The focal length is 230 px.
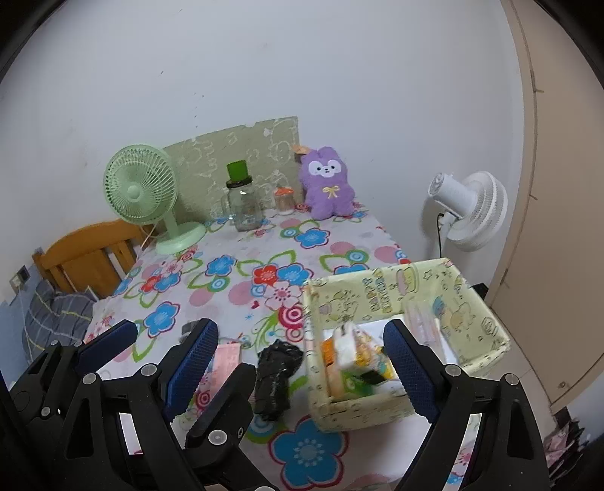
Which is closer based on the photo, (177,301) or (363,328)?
(363,328)

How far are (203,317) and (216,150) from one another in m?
0.512

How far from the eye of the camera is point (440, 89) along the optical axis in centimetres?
54.4

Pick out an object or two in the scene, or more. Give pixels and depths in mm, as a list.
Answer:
- purple plush bunny (328, 183): 602 mm
- pink packet (227, 359): 293 mm
- yellow cartoon-print fabric box (381, 291): 281 mm
- black rolled bag (276, 376): 239 mm

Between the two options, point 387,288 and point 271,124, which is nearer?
point 387,288

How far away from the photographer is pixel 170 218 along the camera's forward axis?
60.5 cm

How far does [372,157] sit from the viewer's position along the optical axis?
27.17 inches

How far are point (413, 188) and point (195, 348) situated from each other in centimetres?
86.7

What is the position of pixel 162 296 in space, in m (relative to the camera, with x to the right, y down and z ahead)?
(-0.302, 0.082, 0.441)

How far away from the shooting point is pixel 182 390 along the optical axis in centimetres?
7.1

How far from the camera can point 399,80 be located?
53.8cm

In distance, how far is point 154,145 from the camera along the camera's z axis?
1.906ft

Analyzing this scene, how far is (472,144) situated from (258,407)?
1.060m

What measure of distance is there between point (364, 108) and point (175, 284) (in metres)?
0.726

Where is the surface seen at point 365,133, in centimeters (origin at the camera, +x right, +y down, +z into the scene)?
(20.8, -40.0, 64.4)

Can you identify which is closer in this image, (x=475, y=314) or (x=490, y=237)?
(x=475, y=314)

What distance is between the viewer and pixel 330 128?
2.071 feet

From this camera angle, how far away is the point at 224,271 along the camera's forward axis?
1.604 feet
